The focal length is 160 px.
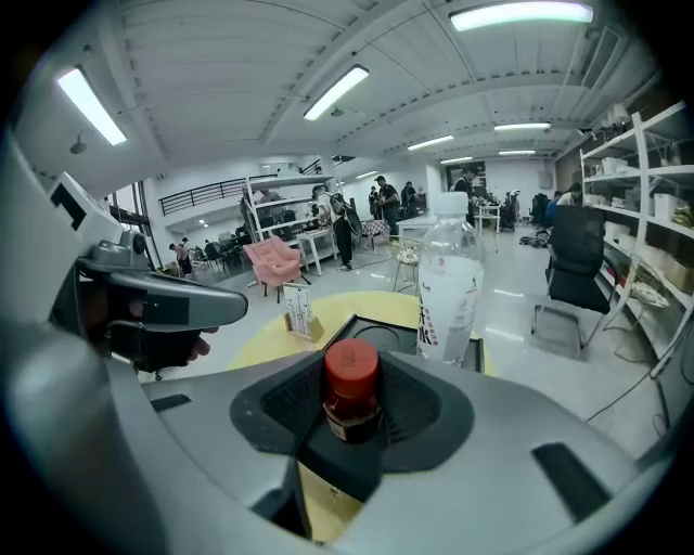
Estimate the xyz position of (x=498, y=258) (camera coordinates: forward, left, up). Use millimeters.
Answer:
(2224, -2515, 244)

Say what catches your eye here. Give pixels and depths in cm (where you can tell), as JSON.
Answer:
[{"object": "small bottle", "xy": [350, 390]}, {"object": "pink armchair", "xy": [272, 265], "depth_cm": 236.2}]

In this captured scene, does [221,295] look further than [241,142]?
No

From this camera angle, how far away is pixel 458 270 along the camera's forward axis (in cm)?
12.7

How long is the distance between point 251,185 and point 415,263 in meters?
2.94

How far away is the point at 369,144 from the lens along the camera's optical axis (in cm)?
404.5

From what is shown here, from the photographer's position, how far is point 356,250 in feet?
13.19

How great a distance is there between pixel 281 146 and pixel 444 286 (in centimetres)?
439.0

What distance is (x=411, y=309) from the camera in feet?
1.46

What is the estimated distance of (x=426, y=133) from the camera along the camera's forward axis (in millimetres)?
3398

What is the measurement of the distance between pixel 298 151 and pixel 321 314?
14.083ft

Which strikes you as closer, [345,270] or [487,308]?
[487,308]

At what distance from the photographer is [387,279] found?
238.0 centimetres

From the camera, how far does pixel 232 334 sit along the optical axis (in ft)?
5.74

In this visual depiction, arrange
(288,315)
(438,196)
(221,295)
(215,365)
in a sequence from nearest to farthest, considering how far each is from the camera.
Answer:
(221,295) → (438,196) → (288,315) → (215,365)

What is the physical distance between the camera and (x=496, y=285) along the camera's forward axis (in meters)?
1.61

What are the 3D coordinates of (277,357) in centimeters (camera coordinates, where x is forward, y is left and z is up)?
(35.0, 17.7, -20.3)

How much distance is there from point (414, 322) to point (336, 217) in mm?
2430
